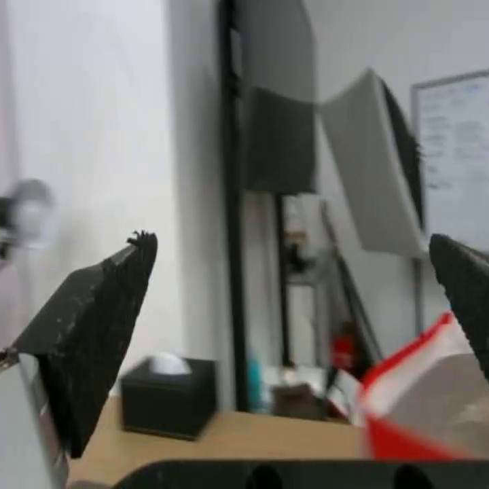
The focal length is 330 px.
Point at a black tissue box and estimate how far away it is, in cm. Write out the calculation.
Location: (173, 406)
Edge pixels: (121, 399), (216, 399)
Span in pixels = 216 - 121 = 95 px
True span ~ 21.5 cm
Distance = focal length * true span / span in pixels = 330 * 21.5 / 95 = 74.7 cm
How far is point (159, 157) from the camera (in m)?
0.838
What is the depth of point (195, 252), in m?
0.840
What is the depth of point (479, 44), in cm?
255.8
